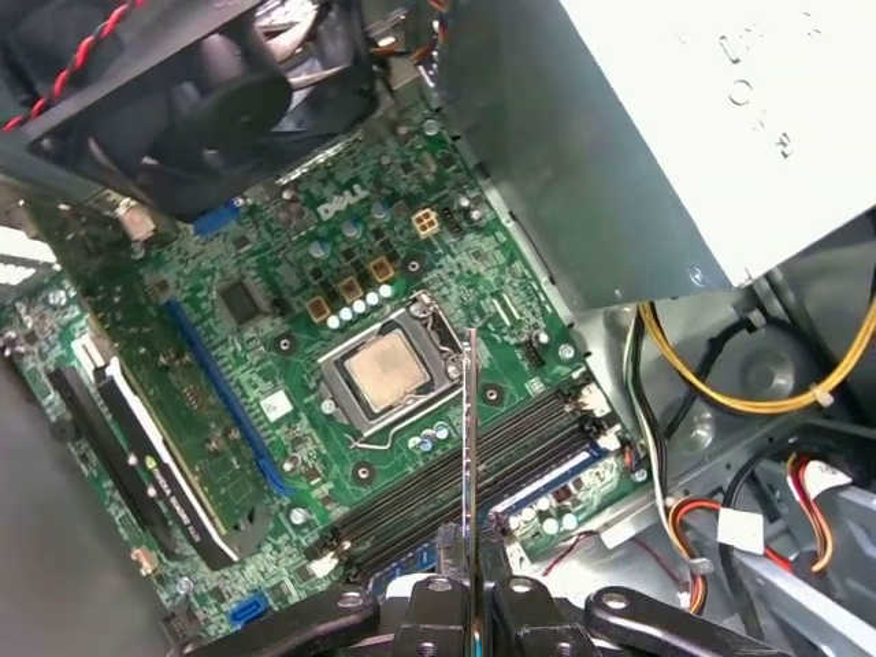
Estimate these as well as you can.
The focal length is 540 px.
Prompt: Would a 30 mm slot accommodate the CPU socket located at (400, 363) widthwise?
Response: no

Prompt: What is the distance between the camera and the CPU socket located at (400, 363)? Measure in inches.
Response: 10.5 in

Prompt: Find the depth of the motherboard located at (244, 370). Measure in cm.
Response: 27.1 cm

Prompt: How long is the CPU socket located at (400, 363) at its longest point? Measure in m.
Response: 0.067 m

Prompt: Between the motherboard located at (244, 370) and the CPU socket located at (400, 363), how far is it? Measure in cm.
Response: 7.9 cm

